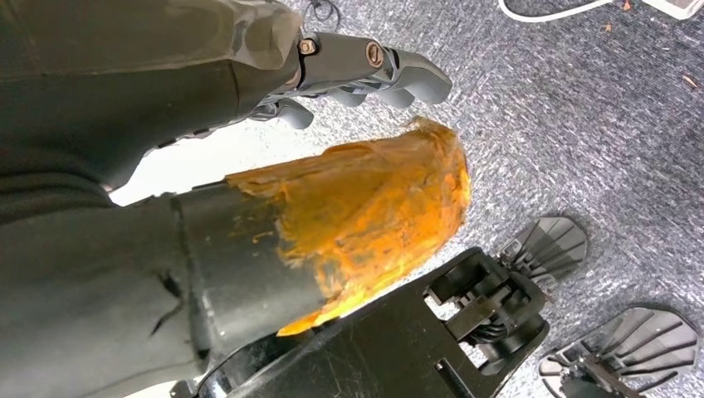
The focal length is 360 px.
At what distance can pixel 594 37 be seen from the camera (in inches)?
16.81

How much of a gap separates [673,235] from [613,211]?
0.061 meters

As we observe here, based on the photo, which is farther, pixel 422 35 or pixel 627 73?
pixel 422 35

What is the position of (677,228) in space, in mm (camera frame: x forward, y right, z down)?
(402, 369, 37)

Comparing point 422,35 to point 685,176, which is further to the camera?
point 422,35

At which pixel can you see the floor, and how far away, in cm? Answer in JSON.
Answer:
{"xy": [581, 125], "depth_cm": 44.9}

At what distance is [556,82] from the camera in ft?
1.509

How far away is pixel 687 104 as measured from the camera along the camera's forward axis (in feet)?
1.258

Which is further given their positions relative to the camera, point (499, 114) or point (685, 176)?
point (499, 114)

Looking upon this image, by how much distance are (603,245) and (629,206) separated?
2.22 inches

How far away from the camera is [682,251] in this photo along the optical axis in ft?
1.320

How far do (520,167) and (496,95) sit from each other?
0.108 metres

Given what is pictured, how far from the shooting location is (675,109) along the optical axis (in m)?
0.391

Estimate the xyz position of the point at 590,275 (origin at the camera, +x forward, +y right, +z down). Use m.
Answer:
(0.462, 0.310, 0.104)

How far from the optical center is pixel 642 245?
425 mm

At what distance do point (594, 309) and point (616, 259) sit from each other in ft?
0.239

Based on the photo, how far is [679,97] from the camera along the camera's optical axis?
0.387 metres

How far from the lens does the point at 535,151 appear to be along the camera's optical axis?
1.602ft
